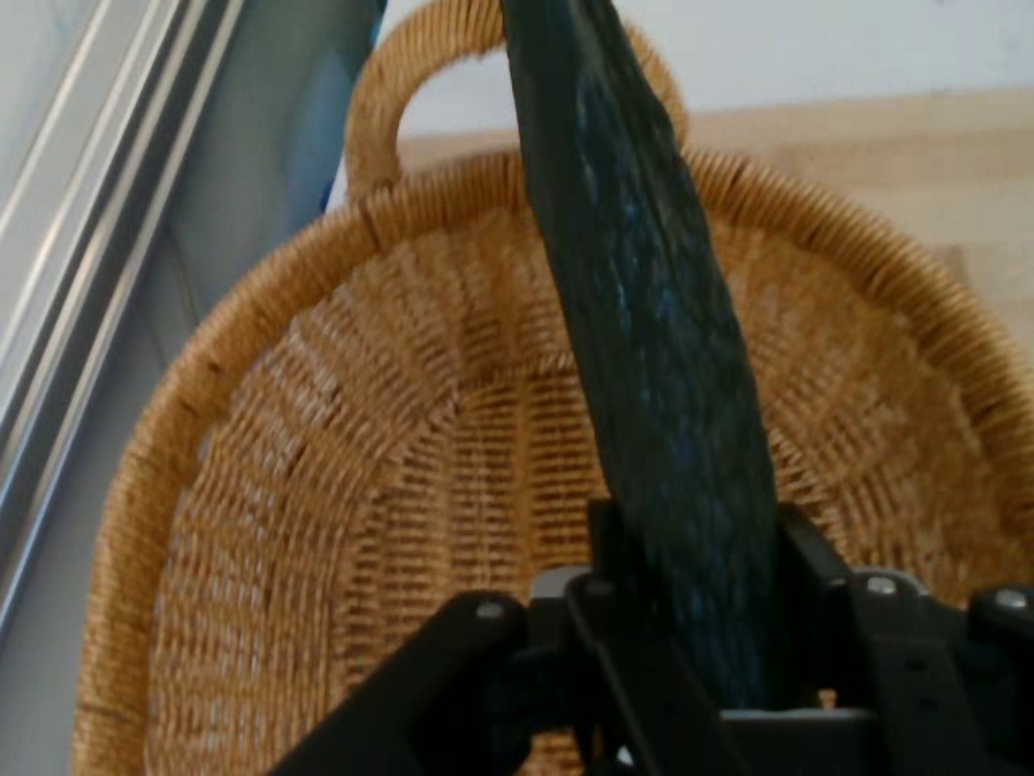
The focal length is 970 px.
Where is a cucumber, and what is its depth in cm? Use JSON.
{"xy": [648, 324], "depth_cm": 15.5}
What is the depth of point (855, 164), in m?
0.383
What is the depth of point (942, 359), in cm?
27.8
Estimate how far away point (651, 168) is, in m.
0.157
